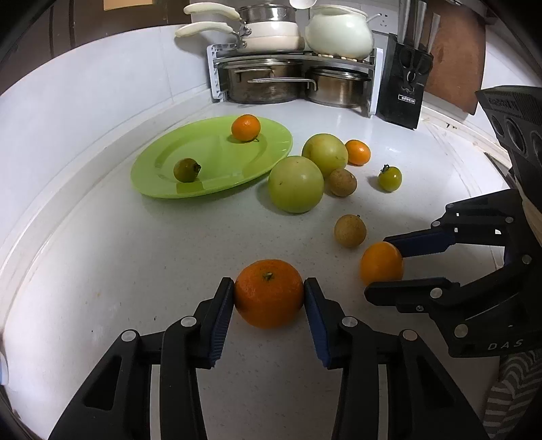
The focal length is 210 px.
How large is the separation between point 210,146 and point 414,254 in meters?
0.282

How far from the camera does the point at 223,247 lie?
0.165m

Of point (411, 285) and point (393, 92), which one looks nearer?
point (411, 285)

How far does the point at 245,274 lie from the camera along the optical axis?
4.41 inches

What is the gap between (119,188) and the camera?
237mm

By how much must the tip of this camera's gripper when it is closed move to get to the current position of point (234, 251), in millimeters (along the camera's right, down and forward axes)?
(-26, -17, 32)

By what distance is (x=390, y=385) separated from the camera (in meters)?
0.052

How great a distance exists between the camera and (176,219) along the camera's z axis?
0.620 ft

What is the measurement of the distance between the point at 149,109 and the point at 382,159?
437mm

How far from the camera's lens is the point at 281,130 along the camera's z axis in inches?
10.61

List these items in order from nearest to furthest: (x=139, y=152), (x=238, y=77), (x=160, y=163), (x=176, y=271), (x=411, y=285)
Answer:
(x=411, y=285), (x=176, y=271), (x=160, y=163), (x=139, y=152), (x=238, y=77)

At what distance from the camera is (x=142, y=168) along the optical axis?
9.05 inches

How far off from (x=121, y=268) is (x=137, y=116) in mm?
320

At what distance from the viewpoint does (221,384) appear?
0.319ft

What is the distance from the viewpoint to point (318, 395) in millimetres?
91

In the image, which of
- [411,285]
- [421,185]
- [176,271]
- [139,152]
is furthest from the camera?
[139,152]

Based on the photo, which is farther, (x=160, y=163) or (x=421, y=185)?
(x=160, y=163)

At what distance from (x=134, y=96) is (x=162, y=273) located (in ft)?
1.169

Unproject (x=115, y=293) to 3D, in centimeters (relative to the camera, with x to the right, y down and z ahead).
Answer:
(-13.0, 5.4, 13.6)

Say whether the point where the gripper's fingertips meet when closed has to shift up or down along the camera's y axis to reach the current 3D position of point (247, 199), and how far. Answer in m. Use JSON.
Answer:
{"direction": "up", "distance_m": 0.063}

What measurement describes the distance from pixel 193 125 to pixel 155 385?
1.183 ft

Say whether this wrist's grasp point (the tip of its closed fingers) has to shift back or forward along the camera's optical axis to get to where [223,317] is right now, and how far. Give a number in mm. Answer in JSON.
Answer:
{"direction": "back", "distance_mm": 43}

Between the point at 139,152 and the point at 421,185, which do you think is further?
the point at 139,152

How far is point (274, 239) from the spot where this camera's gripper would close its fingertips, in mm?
46

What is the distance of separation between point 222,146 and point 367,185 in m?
0.199

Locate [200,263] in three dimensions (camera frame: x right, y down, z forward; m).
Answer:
(-0.054, 0.027, 0.156)

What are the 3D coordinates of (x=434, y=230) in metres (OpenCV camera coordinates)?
(0.116, 0.001, 0.111)
